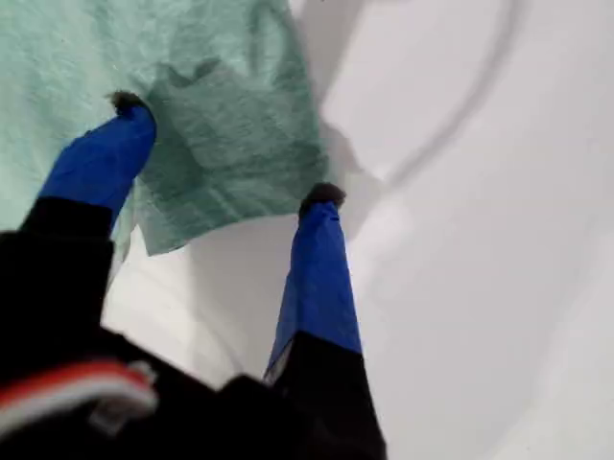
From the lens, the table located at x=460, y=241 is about 185 millimetres away.
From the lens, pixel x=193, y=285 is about 221 millimetres away.
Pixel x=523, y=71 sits 154 millimetres from the camera.
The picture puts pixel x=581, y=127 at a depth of 159 millimetres.
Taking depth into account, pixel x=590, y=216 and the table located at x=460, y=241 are 45 millimetres apart.
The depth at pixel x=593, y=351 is 195 millimetres.
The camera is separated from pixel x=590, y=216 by 171 millimetres.
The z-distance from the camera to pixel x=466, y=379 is 214 millimetres.
